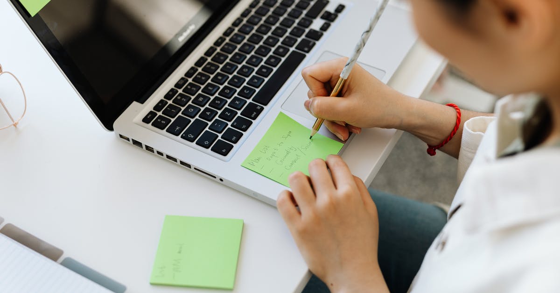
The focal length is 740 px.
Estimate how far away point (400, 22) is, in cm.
91.3
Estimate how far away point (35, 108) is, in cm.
86.4
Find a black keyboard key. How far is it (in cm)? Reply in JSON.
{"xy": [279, 78], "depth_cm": 86.1}
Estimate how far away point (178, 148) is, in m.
0.805
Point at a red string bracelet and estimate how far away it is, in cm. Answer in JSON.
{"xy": [451, 135], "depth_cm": 85.4}
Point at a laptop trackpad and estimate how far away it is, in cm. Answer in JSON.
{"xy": [303, 88], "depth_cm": 85.4}
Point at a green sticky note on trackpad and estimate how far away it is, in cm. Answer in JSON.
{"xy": [288, 150], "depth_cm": 80.0}
